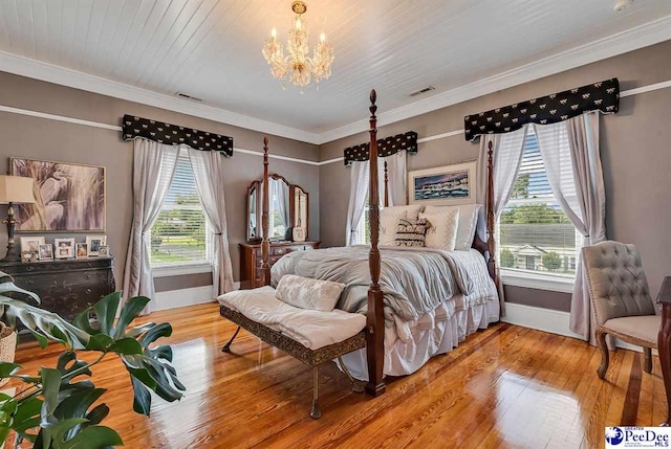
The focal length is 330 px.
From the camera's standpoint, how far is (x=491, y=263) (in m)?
3.68

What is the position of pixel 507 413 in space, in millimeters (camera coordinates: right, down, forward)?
(1053, 1159, 1994)

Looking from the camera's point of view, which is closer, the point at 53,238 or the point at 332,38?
the point at 332,38

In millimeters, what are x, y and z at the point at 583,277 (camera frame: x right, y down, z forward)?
(2363, 510, 3111)

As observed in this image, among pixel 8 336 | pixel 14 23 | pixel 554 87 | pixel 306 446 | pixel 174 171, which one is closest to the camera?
pixel 8 336

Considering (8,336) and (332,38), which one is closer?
(8,336)

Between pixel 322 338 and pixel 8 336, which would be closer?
pixel 8 336

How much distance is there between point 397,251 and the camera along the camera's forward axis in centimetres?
331

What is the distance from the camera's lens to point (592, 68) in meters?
3.13

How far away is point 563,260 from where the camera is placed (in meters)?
3.40

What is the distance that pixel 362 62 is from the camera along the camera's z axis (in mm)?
3404

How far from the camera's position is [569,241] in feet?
11.0

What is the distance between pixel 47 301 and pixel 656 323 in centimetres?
504

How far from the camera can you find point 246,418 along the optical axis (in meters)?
1.97

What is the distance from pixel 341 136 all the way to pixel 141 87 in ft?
9.96

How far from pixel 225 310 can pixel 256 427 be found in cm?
122

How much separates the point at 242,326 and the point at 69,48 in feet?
10.1

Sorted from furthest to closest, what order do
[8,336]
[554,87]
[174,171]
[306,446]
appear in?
[174,171] > [554,87] > [306,446] > [8,336]

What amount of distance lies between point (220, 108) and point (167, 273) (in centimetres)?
245

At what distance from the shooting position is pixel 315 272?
2.87 m

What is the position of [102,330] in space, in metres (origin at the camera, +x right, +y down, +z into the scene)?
(-0.66, 0.30, 0.92)

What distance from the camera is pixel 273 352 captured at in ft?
9.70

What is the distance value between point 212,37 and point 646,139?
3929mm
